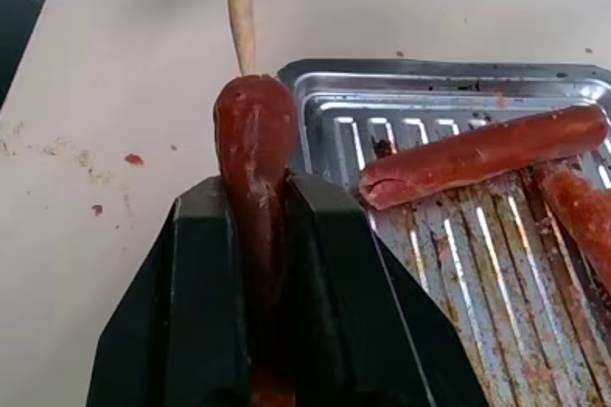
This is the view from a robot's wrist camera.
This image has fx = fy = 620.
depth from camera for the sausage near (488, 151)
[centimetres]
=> 19.6 cm
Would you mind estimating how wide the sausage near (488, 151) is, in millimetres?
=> 16 mm
